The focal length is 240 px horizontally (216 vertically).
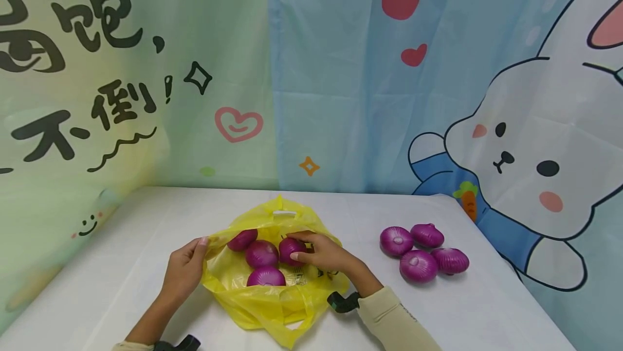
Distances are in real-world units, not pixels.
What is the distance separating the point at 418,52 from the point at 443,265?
0.519m

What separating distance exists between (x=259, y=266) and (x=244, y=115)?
1.330 ft

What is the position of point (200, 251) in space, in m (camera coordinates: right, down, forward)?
(-0.184, 0.152, 0.431)

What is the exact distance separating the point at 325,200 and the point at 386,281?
0.301 meters

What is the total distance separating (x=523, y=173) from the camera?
56.4 cm

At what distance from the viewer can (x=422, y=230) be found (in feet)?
1.920

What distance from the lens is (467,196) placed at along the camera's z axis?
2.474 ft

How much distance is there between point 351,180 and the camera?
0.760m

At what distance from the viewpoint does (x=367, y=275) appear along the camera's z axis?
422 mm

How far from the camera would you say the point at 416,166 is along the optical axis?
2.484ft

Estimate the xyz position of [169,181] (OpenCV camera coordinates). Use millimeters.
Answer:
(-403, 18, 727)

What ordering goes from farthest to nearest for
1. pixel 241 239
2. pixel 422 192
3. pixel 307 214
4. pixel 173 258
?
pixel 422 192, pixel 241 239, pixel 307 214, pixel 173 258

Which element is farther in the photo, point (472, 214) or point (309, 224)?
point (472, 214)

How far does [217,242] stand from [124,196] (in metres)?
0.378

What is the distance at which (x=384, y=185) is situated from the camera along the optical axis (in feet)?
2.638

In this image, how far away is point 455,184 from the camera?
76.7cm

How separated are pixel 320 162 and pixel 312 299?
39.6cm

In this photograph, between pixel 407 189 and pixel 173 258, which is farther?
pixel 407 189

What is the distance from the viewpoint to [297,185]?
2.538 feet

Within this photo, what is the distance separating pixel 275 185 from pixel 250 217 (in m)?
0.297

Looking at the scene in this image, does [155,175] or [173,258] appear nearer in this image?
[173,258]

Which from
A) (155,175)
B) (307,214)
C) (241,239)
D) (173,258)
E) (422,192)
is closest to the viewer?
(173,258)

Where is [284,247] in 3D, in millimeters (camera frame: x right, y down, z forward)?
(-39, 171, 517)
